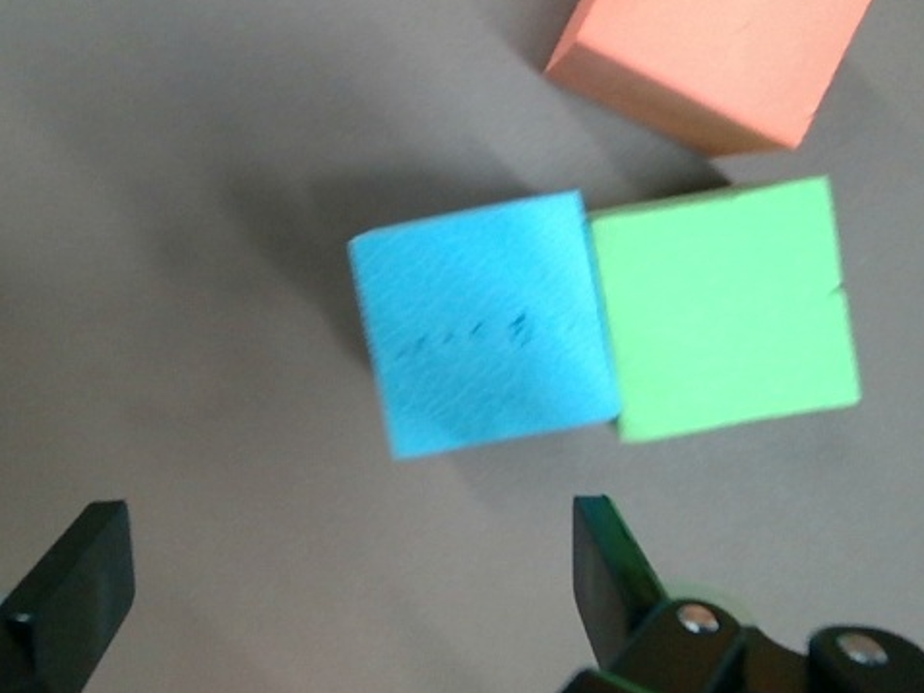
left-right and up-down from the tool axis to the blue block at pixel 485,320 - Right by 3.1 cm, up by 3.7 cm.
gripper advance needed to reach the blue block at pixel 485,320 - 2.5 cm.
